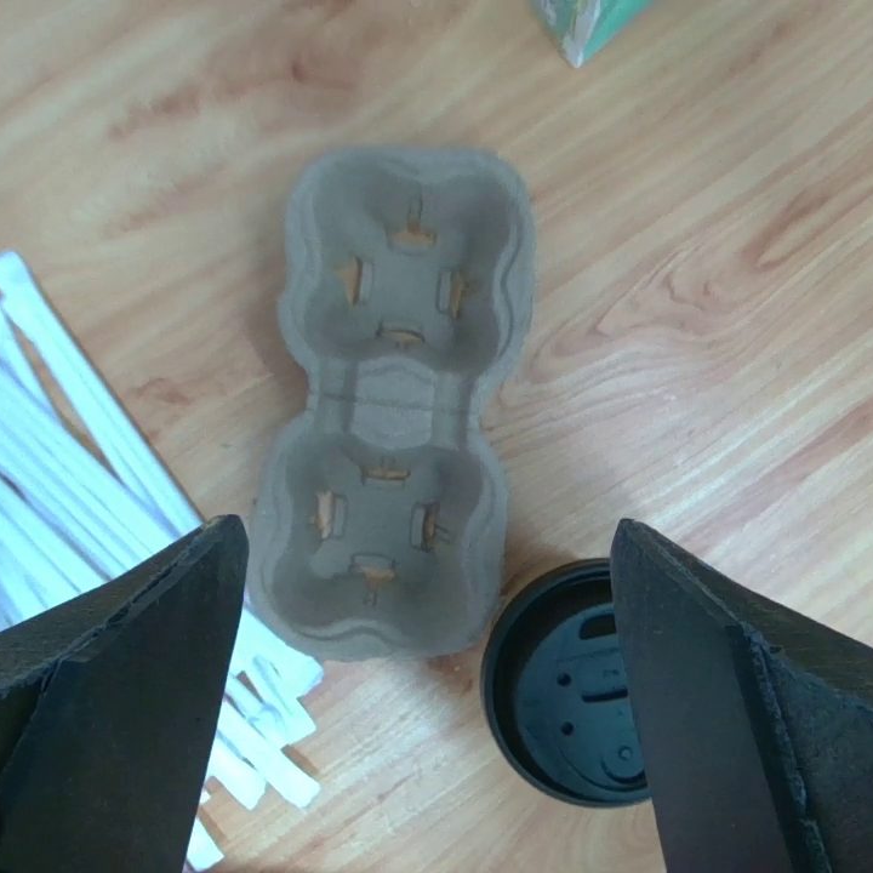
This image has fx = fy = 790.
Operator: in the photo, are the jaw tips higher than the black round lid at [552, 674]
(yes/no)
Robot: yes
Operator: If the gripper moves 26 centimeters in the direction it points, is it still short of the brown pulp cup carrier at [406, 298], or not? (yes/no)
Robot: no
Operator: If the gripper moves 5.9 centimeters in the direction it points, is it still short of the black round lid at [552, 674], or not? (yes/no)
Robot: no
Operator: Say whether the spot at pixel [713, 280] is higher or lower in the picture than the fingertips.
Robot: higher
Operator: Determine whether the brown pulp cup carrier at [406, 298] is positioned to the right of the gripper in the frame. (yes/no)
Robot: no
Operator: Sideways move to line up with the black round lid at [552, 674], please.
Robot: right by 41 millimeters
